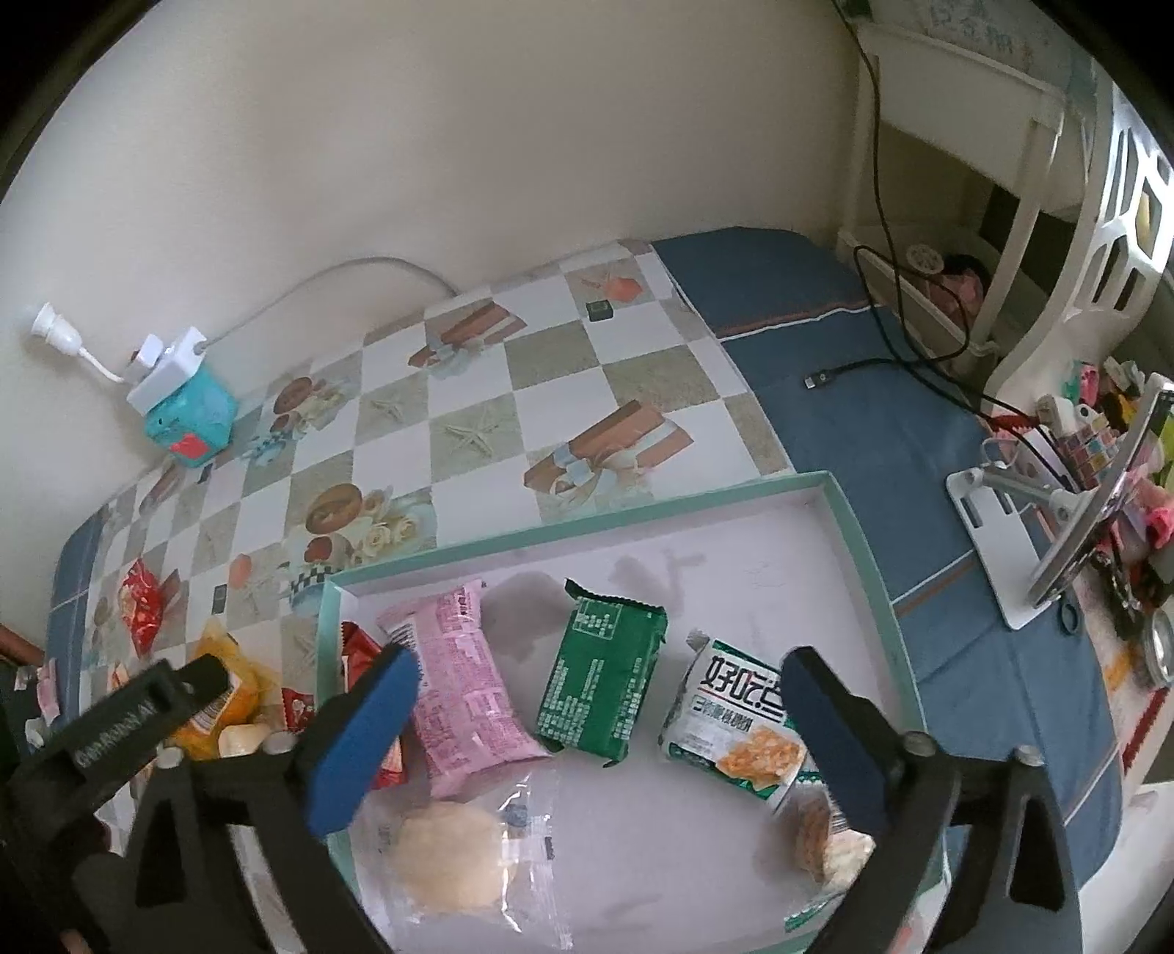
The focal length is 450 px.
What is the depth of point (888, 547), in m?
0.22
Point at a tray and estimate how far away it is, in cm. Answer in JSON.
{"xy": [670, 859], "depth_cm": 16.5}
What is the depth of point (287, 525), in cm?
28.8
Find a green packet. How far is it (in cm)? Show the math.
Location: (613, 637)
Edge pixels: (555, 661), (646, 688)
Apparent size = sqrt((646 - 555)^2 + (688 - 661)^2) = 95 px
Real size ≈ 4.2 cm
Distance = focal length * real size / apparent size = 450 * 4.2 / 95 = 19.9 cm
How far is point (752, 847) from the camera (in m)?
0.16
